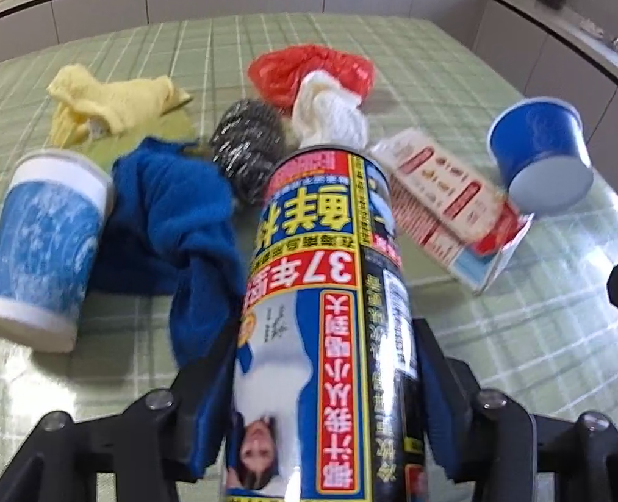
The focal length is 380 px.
The camera's distance to the red bag seen at (280, 73) comes out to 27.1 cm.
The distance from the camera to the spot at (585, 58) is 100.6 cm.
Judging by eye, the yellow cloth seen at (108, 104) is 22.5 cm from the camera.
Seen from the camera, the spot at (403, 103) lies at a depth of 32.3 cm.
The 3D distance between the spot at (260, 277) and the blue paper cup seen at (41, 244) comes to 10.9 cm.
The direct distance between the tall printed can seen at (328, 336) and the steel scourer seen at (246, 144) works out to 15.4 cm.
The white wad seen at (328, 116) lies at a distance from the red bag seen at (280, 73) of about 9.7 cm.
Along the camera's viewing axis, the steel scourer seen at (246, 144) is 20.9 cm out.
